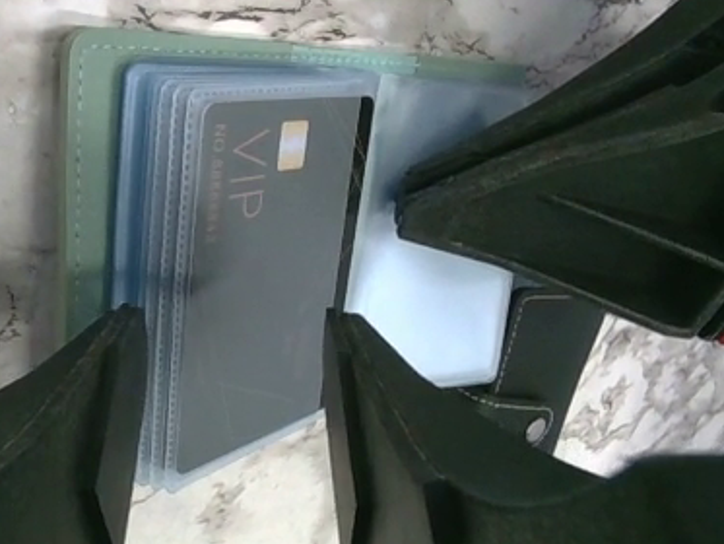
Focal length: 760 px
Ranking point (x=589, y=239) and point (x=152, y=222) by depth, the farther comes out as point (x=589, y=239).
Point (x=352, y=224) has a depth from the camera of 192 millimeters.
Relative to the camera, point (x=148, y=515) sits at a depth of 198 millimeters.
Point (x=682, y=16) is at a depth of 194 millimeters.
The camera is separated from point (x=226, y=407) by 178 millimeters.
Point (x=680, y=272) lies at roughly 207 millimeters from the camera.
